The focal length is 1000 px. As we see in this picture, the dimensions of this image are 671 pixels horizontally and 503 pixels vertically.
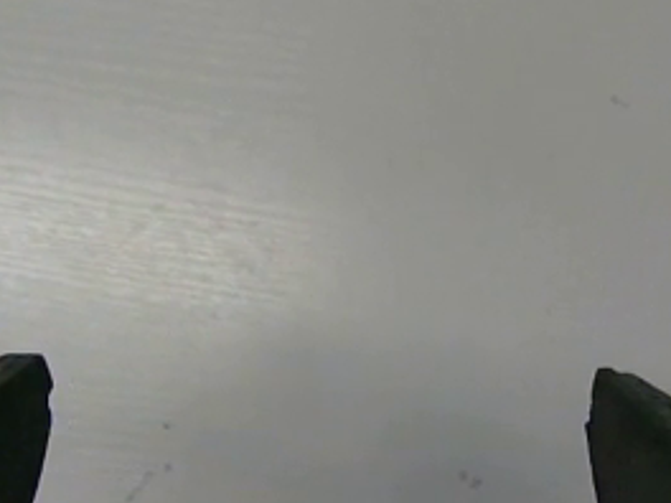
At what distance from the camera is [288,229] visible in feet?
1.264

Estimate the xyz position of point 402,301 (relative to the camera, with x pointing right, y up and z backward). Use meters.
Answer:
(0.026, -0.019, -0.386)

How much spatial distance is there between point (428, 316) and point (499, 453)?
0.060 meters

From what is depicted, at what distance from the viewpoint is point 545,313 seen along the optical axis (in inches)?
15.35

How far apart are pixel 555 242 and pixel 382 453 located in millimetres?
107

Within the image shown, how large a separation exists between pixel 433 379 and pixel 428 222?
0.061 metres

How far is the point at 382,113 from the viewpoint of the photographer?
1.283ft

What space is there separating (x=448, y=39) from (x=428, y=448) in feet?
0.525

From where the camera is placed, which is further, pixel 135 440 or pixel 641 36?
pixel 641 36

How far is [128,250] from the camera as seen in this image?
14.98 inches

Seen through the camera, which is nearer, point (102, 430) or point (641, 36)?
point (102, 430)

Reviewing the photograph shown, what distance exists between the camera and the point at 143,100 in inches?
15.16

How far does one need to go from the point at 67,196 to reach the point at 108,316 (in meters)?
0.048

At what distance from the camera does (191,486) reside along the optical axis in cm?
37.6

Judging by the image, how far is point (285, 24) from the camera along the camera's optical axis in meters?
0.391

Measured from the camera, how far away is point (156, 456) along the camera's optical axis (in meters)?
0.376

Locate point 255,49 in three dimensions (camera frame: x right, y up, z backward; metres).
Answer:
(-0.031, 0.078, -0.389)

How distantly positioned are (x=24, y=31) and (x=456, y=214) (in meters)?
0.180

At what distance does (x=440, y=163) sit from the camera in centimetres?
39.1

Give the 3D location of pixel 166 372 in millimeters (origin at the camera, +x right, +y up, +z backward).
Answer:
(-64, -46, -378)
